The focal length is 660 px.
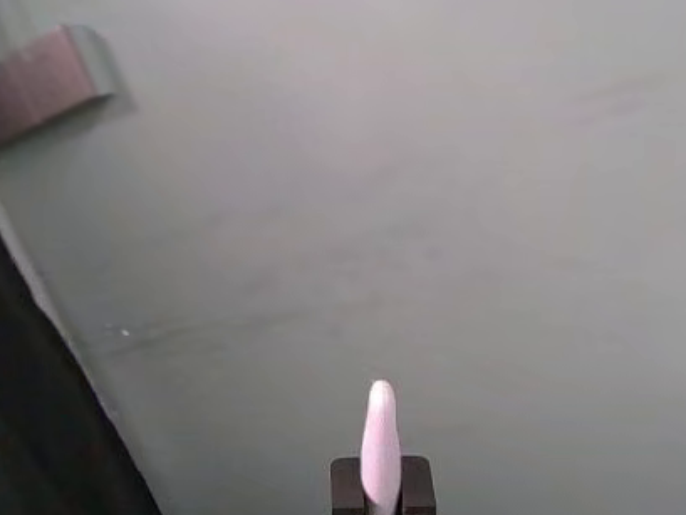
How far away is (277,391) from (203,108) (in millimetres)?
377

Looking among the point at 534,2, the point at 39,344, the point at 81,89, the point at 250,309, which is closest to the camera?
the point at 534,2

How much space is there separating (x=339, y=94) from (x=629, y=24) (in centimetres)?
29.3

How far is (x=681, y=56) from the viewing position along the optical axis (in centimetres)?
60.6

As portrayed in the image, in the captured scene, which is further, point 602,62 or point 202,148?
point 202,148

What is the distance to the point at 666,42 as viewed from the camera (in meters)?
0.605

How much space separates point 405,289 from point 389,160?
0.154 meters

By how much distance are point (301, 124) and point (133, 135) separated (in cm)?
21.9

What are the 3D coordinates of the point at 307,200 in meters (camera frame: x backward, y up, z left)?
(-0.766, 0.067, 0.041)

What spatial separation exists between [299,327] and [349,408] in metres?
0.124

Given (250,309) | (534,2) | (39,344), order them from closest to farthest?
1. (534,2)
2. (250,309)
3. (39,344)

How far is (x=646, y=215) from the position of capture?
667 millimetres

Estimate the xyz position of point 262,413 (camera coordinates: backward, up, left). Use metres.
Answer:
(-0.897, -0.210, 0.108)

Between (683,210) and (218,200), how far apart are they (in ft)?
1.672

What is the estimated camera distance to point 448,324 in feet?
2.534

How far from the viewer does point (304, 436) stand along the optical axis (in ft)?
2.926

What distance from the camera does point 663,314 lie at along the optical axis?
69.8 cm

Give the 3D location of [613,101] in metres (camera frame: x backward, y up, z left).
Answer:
(-0.637, 0.152, -0.262)

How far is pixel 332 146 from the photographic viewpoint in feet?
2.405

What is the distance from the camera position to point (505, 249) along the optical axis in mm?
721

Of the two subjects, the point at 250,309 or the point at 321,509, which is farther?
the point at 321,509

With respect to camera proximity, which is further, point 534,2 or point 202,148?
point 202,148

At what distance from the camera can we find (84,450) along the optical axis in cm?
93.5
